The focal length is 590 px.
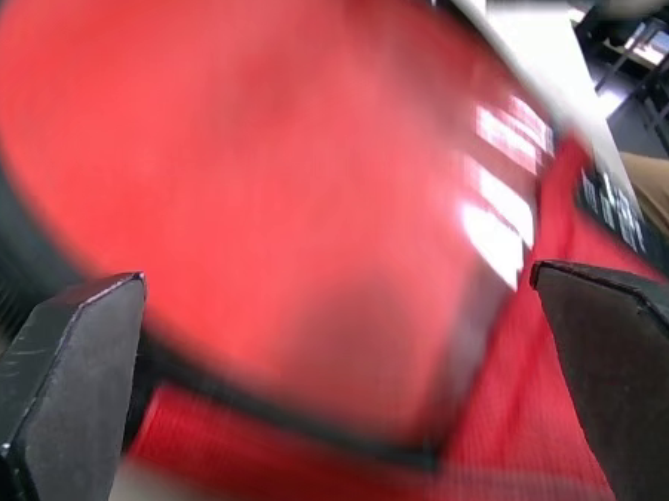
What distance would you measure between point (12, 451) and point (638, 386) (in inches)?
2.99

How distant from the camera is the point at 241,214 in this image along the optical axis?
0.14 metres

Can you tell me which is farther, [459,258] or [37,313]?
[459,258]

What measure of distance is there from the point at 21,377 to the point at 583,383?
0.262 ft

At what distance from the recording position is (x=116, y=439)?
8.6 cm

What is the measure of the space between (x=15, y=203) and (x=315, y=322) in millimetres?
67

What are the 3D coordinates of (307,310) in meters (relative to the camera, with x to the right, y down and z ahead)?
(-0.006, 0.014, 0.135)

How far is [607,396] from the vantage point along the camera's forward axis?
8.8 cm

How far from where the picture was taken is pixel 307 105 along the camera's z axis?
0.586 feet

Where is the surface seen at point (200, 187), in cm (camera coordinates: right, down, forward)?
(-3.2, -1.5, 13.8)

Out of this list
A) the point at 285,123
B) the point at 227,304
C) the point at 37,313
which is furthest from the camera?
the point at 285,123

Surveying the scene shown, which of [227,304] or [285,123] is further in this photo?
[285,123]

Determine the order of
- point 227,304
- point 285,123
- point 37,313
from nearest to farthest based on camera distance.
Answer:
point 37,313
point 227,304
point 285,123

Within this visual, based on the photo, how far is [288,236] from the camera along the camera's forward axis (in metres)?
0.14

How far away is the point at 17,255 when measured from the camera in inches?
3.90

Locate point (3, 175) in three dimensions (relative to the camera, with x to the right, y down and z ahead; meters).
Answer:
(-0.063, -0.014, 0.105)

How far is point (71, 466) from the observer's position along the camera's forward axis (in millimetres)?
68

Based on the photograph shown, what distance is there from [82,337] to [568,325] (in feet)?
0.25

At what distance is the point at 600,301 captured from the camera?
9.0cm

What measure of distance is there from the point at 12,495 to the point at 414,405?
0.09 meters

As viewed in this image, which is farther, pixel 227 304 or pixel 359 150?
pixel 359 150

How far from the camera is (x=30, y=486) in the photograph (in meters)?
0.06
